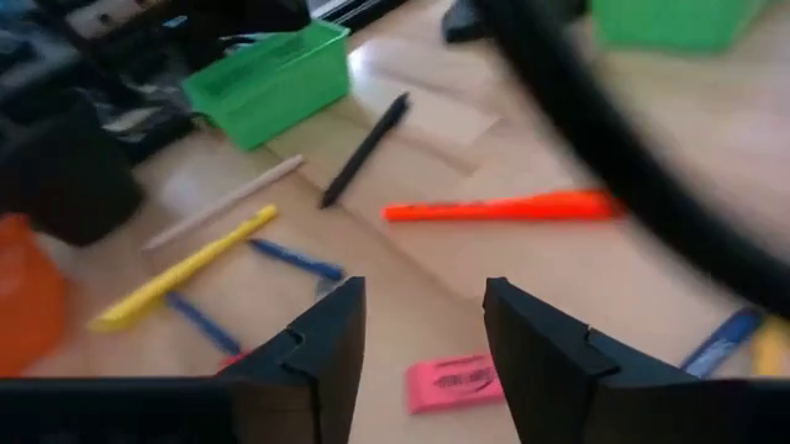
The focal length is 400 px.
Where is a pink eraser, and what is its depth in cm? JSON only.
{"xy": [451, 382], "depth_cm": 17.1}
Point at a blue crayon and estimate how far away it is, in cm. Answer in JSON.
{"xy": [327, 270], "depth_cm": 23.9}
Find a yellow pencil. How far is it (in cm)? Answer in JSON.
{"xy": [119, 316], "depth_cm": 25.8}
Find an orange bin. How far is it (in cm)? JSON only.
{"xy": [31, 279], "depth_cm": 26.5}
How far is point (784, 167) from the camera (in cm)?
20.4
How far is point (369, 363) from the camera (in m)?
0.20
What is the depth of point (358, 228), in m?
0.27
